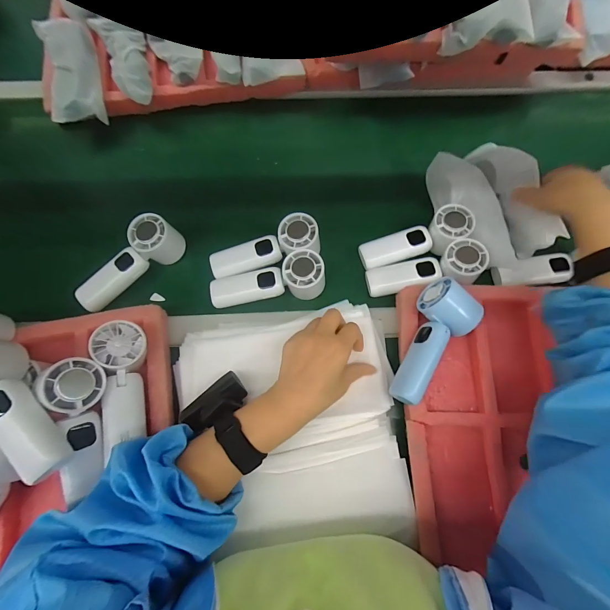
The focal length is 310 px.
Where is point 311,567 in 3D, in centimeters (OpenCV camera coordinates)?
(0.5, 21.1, 24.8)

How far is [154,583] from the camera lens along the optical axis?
251 mm

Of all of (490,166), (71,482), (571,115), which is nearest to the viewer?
(71,482)

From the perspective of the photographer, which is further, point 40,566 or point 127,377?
point 127,377

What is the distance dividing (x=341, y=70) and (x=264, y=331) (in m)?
0.46

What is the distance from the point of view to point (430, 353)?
0.35 meters

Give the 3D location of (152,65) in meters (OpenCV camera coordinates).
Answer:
(-0.257, -0.405, 0.522)

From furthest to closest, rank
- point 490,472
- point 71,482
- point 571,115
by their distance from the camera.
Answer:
1. point 571,115
2. point 490,472
3. point 71,482

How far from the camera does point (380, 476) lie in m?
0.35

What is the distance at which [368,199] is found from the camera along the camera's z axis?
597 millimetres

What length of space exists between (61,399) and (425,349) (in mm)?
378

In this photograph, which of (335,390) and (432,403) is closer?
(335,390)

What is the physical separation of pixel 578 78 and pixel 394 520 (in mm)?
798

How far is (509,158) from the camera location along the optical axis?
44.5 centimetres

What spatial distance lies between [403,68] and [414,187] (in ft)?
0.60

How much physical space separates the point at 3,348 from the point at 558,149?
109.0 cm

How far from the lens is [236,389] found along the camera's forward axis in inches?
13.42

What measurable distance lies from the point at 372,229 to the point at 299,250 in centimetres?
27.0

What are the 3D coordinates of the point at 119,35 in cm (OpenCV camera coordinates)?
(-29.2, -42.4, 48.6)

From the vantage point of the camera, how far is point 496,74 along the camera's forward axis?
543mm

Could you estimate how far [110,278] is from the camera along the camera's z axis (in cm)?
41.8

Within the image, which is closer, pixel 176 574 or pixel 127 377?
pixel 176 574

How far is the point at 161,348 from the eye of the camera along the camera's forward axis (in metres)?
0.38
